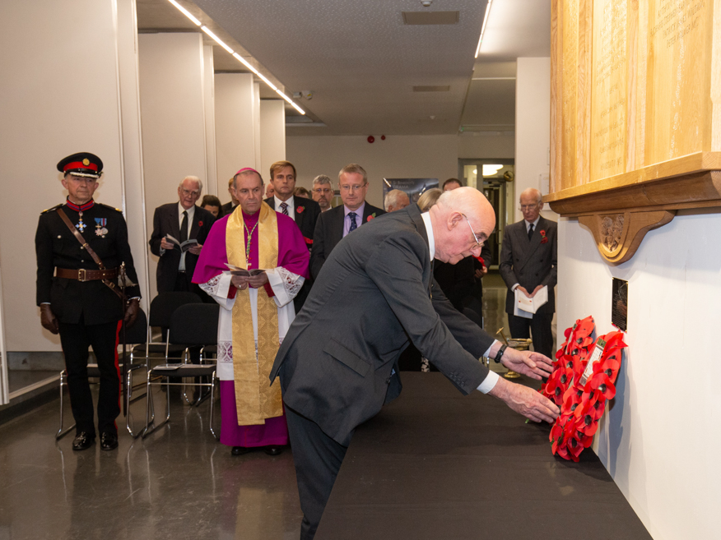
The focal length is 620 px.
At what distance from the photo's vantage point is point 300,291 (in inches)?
179

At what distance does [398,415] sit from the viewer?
213cm

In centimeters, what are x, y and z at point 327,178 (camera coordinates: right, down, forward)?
(-31, -88, 602)

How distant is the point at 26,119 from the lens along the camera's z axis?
5.13 m

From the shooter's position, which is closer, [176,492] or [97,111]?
[176,492]

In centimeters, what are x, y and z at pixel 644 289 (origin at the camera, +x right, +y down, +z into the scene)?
(68, 5, 147)

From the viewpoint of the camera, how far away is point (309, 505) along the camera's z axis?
2173mm

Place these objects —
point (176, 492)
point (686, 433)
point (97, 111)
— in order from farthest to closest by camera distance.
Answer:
1. point (97, 111)
2. point (176, 492)
3. point (686, 433)

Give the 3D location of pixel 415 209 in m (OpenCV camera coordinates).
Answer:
(0.19, -0.21, 2.11)

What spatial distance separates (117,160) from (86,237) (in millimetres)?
1312

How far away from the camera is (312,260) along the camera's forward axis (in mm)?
4482

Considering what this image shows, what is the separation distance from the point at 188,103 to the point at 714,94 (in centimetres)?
671

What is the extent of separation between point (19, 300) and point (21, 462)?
209 cm

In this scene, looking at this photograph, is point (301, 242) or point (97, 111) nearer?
point (301, 242)

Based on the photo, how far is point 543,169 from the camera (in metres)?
6.99

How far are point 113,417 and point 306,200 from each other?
215 cm

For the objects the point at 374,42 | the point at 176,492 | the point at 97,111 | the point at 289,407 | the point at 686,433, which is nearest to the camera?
the point at 686,433

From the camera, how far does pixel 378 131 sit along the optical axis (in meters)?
14.2

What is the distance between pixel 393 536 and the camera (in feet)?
4.27

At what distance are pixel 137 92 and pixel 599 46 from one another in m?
4.48

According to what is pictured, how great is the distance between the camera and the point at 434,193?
165 inches

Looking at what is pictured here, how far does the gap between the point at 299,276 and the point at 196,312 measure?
1.02 metres

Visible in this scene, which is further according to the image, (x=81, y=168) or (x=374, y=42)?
(x=374, y=42)
